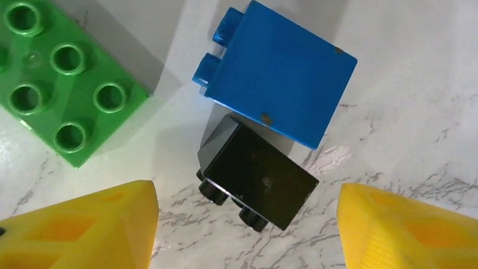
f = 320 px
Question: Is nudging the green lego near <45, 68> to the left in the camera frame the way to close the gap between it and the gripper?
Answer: no

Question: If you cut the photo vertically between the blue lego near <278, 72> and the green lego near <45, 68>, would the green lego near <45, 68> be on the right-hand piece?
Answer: no

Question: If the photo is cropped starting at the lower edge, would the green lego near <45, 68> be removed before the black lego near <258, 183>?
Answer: no

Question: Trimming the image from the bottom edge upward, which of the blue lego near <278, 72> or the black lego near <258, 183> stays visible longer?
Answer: the blue lego

